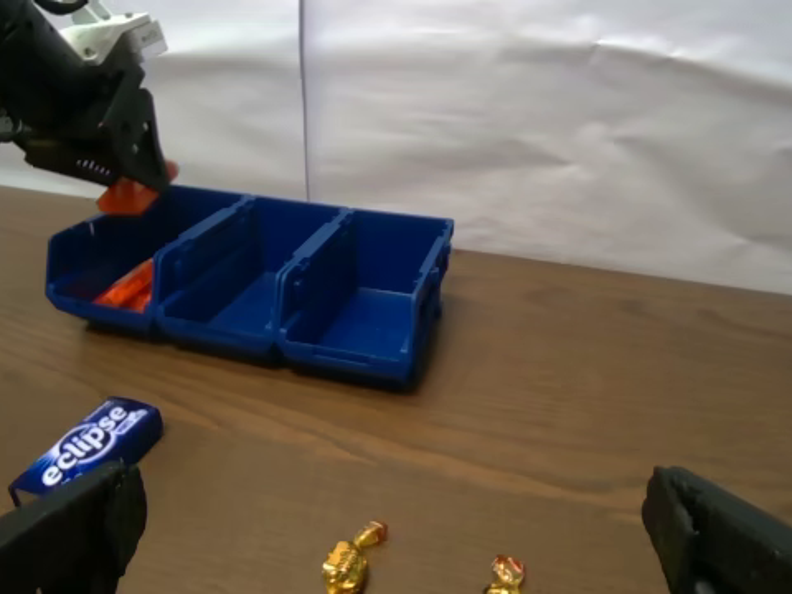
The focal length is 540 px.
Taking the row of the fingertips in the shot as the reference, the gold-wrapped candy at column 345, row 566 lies below it.
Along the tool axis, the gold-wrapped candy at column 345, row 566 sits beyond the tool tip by 97 mm.
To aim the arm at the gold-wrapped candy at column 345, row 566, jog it 29 mm to the left and 165 mm down.
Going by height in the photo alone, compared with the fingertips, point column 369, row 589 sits lower.
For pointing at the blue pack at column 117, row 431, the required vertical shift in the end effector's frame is down.
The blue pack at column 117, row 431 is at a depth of 311 mm.
